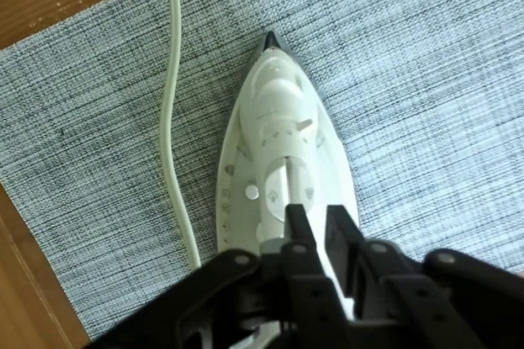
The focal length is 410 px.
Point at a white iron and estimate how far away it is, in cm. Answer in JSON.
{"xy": [283, 163], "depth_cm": 21.5}
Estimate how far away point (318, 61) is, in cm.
31.8
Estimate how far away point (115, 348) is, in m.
0.086
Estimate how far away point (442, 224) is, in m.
0.344
